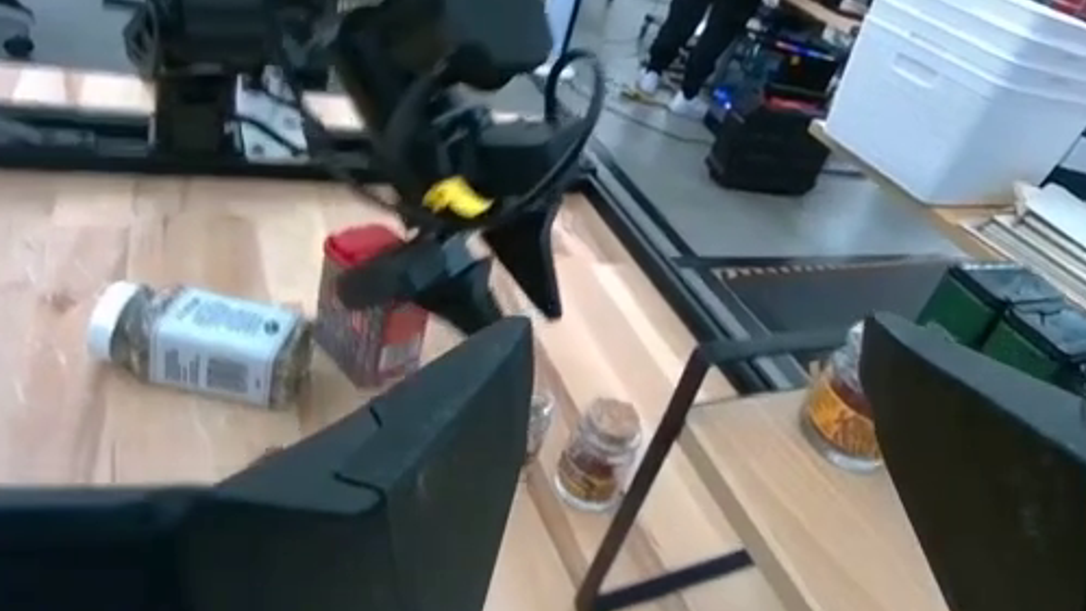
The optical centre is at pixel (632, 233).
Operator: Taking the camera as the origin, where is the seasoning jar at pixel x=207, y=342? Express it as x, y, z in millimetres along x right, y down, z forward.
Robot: (-229, 65, 384)
